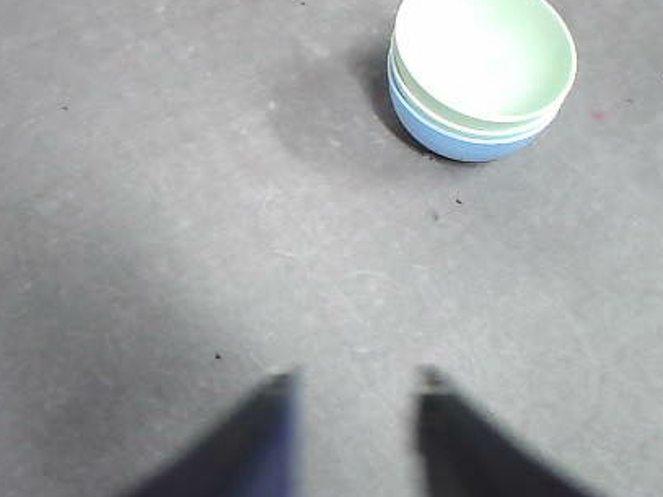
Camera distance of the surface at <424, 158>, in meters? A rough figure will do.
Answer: around 0.59 meters
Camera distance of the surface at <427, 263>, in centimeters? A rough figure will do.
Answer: around 54 centimeters
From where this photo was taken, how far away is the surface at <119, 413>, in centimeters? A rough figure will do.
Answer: around 46 centimeters
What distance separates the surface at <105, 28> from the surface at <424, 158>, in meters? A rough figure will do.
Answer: around 0.29 meters
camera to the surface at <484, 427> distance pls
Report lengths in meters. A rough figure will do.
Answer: around 0.11 meters
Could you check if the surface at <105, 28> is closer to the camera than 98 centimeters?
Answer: yep
